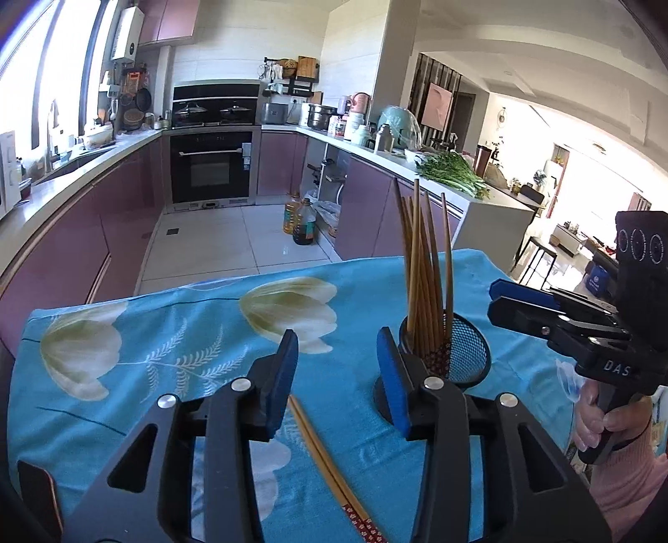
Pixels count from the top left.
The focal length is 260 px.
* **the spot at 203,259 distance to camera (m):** 1.5
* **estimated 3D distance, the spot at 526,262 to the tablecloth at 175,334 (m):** 3.4
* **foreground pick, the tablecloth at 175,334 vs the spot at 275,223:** tablecloth at 175,334
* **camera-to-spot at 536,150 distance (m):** 3.8
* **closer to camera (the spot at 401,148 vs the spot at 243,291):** spot at 243,291
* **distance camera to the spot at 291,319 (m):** 0.3
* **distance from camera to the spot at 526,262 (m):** 2.6
